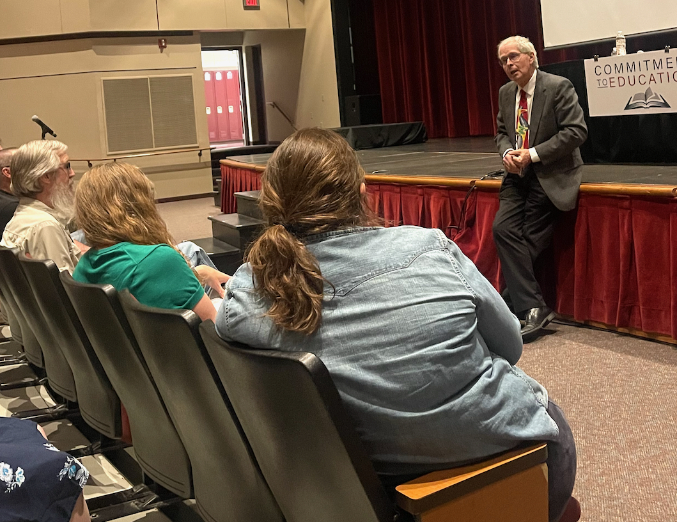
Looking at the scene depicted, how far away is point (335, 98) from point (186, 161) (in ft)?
7.15

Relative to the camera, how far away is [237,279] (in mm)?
1318

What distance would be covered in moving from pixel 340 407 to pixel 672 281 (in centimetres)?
253

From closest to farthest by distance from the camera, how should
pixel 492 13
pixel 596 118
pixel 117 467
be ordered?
pixel 117 467, pixel 596 118, pixel 492 13

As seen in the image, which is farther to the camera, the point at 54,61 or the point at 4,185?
the point at 54,61

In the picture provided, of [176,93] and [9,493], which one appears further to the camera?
[176,93]

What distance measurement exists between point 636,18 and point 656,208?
2.65 meters

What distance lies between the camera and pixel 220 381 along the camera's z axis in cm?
140

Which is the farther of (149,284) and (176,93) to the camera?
(176,93)

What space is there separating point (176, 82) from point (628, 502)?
9.35 m

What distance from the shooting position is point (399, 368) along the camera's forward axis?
3.88 feet

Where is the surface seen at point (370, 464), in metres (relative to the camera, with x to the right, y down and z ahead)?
(0.05, 0.29, 1.12)

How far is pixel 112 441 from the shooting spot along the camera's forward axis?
8.83 feet

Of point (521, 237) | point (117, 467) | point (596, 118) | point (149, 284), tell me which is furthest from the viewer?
point (596, 118)

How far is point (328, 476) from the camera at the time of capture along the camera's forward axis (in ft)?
3.83

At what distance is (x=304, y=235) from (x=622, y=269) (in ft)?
8.32

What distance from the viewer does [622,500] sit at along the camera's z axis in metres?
2.08

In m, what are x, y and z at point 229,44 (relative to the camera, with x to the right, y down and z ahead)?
(-1.63, -3.25, 11.98)

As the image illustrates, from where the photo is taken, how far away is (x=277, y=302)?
1226mm

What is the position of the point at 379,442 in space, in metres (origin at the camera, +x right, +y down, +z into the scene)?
(0.06, 0.28, 1.23)

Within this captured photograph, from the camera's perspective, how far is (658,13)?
5.25m

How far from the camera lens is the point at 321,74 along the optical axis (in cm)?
1100

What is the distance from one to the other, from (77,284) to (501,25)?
27.4ft
